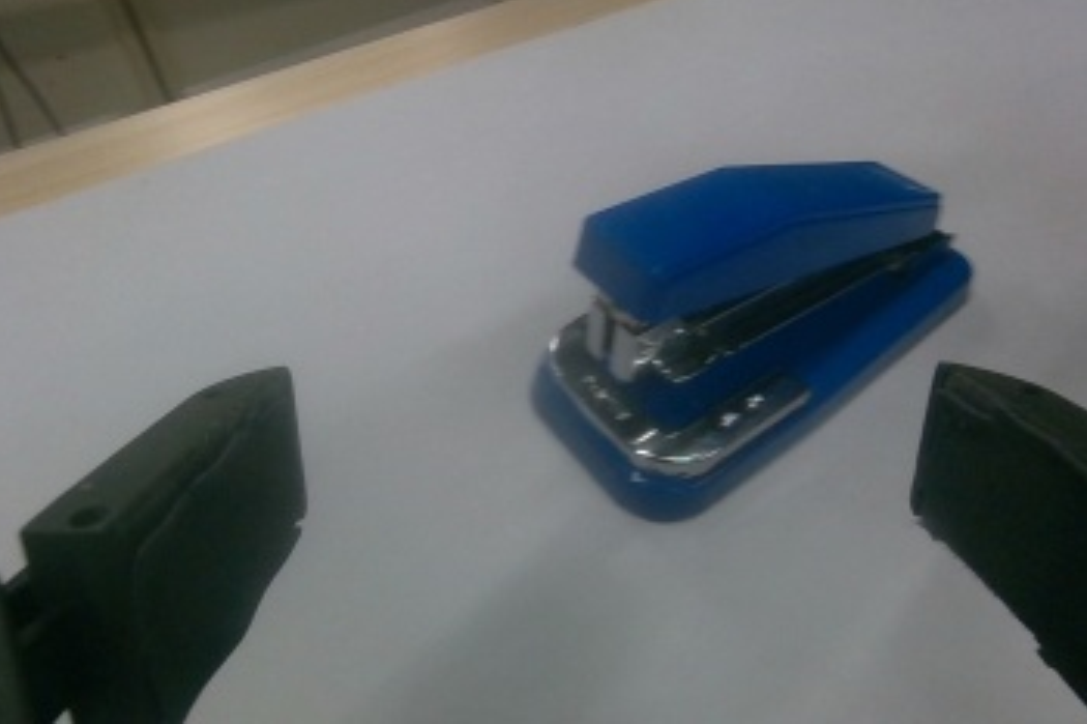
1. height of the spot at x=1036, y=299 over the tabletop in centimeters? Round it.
0 cm.
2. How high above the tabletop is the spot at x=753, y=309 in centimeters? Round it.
3 cm.
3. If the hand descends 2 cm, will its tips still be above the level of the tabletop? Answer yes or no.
Yes.
